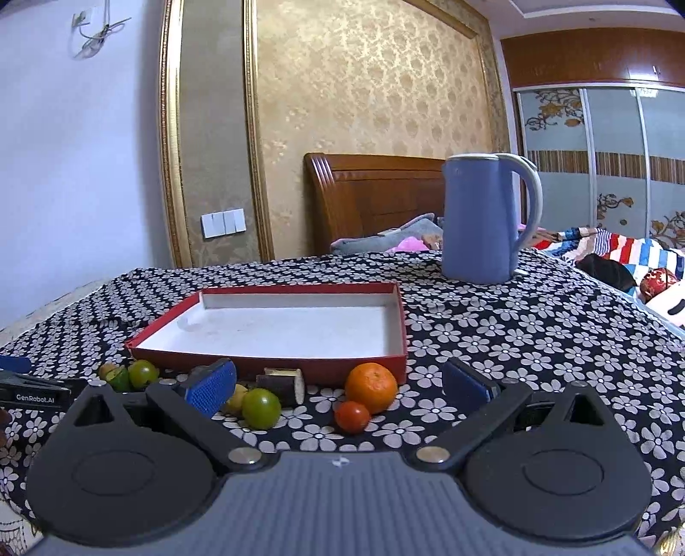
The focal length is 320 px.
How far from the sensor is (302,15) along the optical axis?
46.52 inches

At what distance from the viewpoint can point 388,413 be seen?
0.801 feet

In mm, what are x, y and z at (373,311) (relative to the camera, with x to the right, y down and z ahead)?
(47, 35, 436)

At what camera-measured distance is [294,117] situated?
129.5 centimetres

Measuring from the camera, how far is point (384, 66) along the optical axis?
5.073 ft

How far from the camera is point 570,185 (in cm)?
257.5

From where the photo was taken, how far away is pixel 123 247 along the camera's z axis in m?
0.991

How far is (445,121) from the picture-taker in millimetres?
1949

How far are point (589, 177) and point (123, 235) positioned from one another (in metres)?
3.736

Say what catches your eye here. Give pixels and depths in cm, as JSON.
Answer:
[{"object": "red tomato", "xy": [352, 417], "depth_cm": 22.1}]

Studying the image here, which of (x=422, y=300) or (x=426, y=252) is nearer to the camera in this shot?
(x=422, y=300)

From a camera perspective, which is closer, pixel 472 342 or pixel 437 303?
pixel 472 342

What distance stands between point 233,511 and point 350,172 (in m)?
1.521

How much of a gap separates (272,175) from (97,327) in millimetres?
999

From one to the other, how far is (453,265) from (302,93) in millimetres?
1189

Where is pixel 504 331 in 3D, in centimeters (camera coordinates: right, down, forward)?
(19.9, 5.5, 34.6)

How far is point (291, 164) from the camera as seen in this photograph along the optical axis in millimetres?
1329
